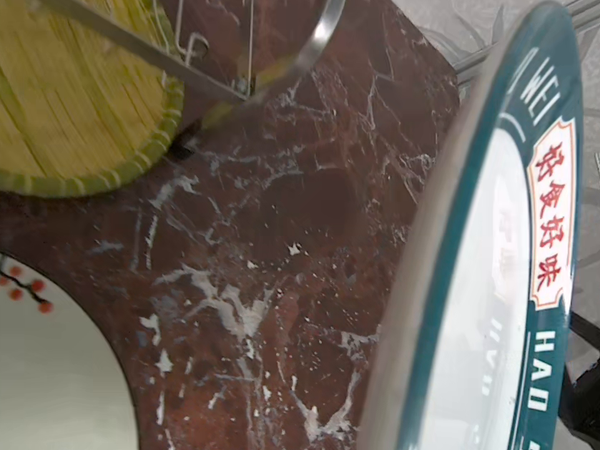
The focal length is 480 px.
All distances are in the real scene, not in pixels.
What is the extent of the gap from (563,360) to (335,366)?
226 millimetres

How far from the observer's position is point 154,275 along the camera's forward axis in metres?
0.312

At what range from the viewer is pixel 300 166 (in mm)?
439

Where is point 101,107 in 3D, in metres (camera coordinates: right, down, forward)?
(-0.113, -0.064, 0.302)

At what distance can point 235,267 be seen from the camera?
35.8 centimetres

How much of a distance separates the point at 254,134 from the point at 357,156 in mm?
146

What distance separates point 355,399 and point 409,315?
0.367 metres

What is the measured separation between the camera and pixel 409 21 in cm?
70.8

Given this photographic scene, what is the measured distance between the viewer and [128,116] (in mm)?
309

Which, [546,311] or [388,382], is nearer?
[388,382]

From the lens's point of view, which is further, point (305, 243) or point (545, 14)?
point (305, 243)

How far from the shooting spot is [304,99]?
18.46 inches

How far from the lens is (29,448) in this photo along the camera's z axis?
0.237 m

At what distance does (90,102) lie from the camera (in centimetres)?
29.9

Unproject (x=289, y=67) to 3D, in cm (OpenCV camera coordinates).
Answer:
(-0.4, -8.2, 27.2)

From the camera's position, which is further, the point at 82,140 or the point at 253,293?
the point at 253,293

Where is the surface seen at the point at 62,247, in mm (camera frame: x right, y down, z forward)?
(-124, 12, 279)

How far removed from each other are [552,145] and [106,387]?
234 millimetres

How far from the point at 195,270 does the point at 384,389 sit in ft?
0.905

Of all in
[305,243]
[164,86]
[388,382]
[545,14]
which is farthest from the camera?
[305,243]

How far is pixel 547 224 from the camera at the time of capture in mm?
187

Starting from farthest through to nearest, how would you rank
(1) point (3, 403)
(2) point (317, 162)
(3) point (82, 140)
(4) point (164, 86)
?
(2) point (317, 162), (4) point (164, 86), (3) point (82, 140), (1) point (3, 403)
